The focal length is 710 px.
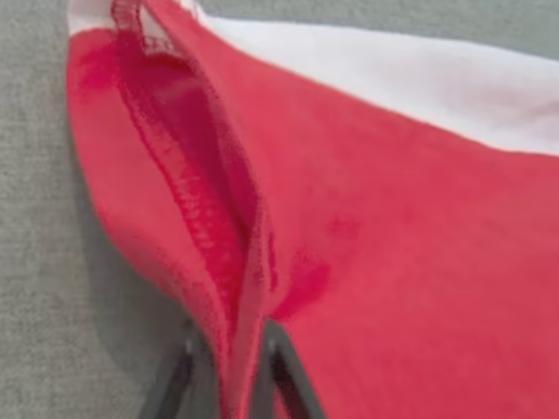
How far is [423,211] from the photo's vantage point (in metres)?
0.161

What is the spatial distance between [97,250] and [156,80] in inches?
1.56

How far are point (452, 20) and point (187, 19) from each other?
0.113 m

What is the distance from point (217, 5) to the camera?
0.670 ft

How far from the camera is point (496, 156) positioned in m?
0.178

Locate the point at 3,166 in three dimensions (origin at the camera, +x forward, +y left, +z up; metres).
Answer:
(0.147, 0.057, 0.008)

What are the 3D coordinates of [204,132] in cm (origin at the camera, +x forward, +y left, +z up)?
(14.7, 1.5, 1.5)

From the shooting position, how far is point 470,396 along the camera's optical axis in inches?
5.33

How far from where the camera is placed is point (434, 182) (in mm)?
167

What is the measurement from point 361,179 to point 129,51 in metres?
0.058

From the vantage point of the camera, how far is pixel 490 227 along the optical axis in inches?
6.41

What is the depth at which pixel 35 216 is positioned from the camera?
0.465ft

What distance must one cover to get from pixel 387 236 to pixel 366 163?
1.8 cm

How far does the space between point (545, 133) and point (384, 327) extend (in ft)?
0.268

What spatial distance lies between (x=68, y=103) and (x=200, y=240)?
0.158 ft

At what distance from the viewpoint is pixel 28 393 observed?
0.120m

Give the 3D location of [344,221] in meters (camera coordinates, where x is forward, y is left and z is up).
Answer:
(0.151, -0.014, -0.003)

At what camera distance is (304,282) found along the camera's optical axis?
13.9cm
